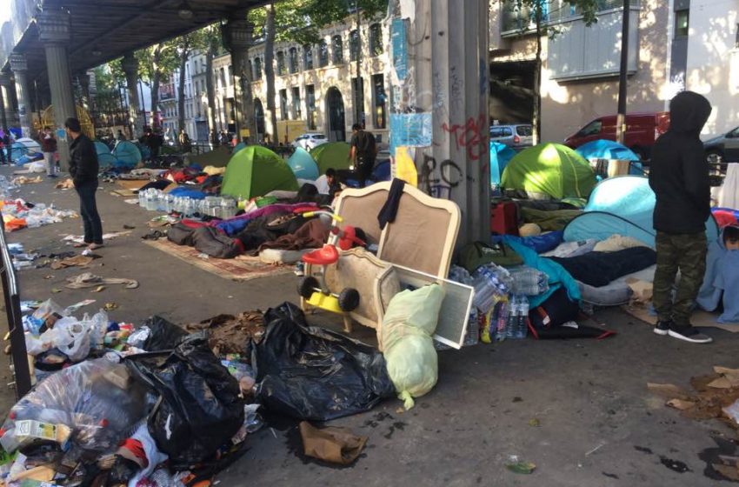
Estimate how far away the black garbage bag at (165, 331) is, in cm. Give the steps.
Opposite edges: (149, 333), (188, 333)
Real size ≈ 30.6 cm
Size in the image = 188 - 149 = 39 px
Focal length ≈ 580 px
Depth = focal length * real size / size in the image = 580 * 30.6 / 39 = 455.1 cm
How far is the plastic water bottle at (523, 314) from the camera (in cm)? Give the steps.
Opposite edges: (524, 296), (521, 338)
Real size ≈ 35.1 cm
Size in the image = sqrt((524 - 521)^2 + (338 - 296)^2) = 42 px
Depth = focal length * real size / size in the image = 580 * 35.1 / 42 = 484.7 cm
